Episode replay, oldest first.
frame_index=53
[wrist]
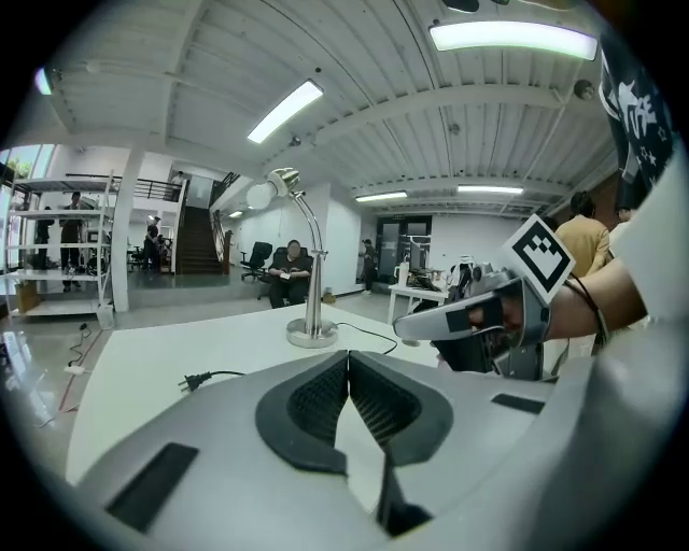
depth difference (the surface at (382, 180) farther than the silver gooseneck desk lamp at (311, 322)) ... 2.83 meters.
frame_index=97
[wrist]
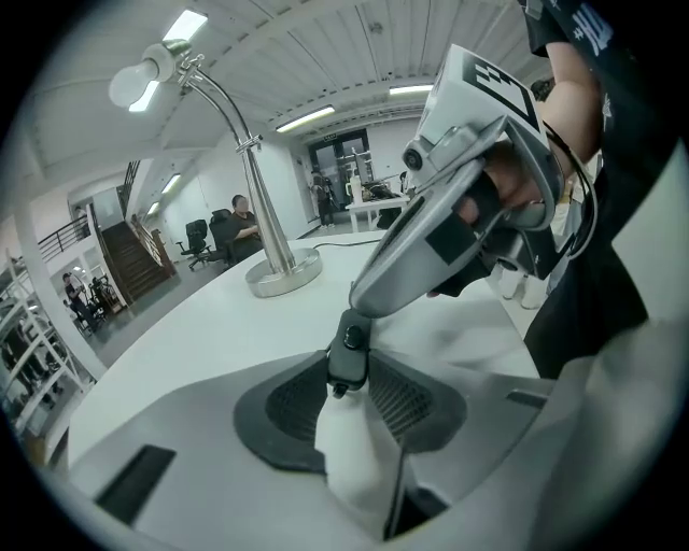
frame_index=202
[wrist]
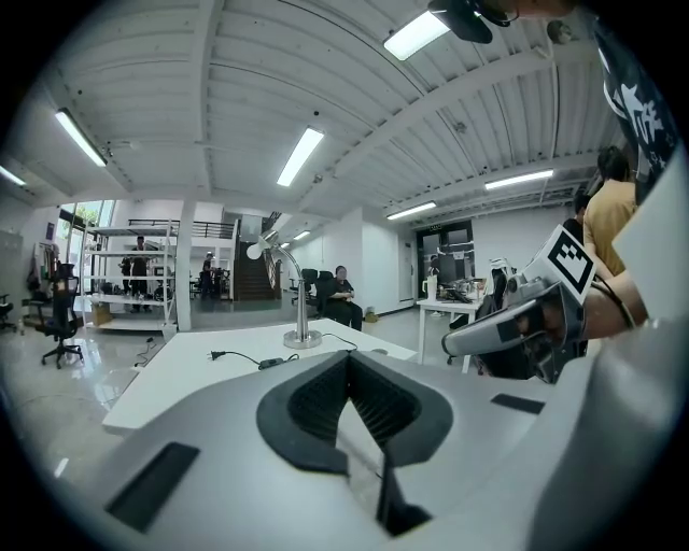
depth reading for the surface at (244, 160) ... 2.05 meters.
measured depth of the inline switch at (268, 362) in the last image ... 0.36 meters.
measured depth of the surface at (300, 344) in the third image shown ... 0.55 meters.
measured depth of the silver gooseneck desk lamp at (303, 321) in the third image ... 0.60 meters.
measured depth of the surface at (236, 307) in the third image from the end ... 2.51 meters.
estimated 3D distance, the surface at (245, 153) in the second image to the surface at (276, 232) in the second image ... 0.15 meters.
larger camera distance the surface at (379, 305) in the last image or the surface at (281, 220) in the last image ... The surface at (281, 220) in the last image.
